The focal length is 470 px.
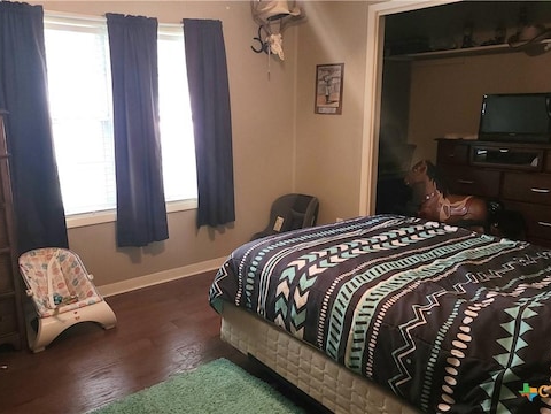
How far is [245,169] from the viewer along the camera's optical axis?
4112 millimetres

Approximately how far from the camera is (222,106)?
12.3 ft

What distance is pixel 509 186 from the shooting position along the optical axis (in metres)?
4.18

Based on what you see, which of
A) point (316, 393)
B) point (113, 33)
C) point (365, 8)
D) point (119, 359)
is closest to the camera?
point (316, 393)

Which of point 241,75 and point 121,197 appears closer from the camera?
point 121,197

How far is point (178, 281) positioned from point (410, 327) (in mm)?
2449

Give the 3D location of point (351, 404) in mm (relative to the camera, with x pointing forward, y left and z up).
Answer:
(1862, -297, -773)

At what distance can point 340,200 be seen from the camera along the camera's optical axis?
4141mm

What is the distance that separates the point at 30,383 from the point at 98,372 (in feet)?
1.10

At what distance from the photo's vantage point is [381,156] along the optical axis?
16.7 feet

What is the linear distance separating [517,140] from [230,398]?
3299 millimetres

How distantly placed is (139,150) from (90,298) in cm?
109

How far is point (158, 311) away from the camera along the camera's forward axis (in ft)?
10.5

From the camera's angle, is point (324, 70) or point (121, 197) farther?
point (324, 70)

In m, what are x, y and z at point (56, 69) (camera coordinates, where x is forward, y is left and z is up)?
(2.99, 1.44, 0.91)

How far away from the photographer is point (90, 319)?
9.17 feet

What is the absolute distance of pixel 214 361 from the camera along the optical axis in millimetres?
2549

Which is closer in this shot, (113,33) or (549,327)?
(549,327)

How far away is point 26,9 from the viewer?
2.72 meters

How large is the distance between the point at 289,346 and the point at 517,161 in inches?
117

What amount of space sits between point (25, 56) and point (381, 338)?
256 cm

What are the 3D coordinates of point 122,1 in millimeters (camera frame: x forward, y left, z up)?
(3157, 1058, 1414)

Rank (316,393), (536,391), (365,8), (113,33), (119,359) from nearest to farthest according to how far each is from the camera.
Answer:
(536,391) < (316,393) < (119,359) < (113,33) < (365,8)
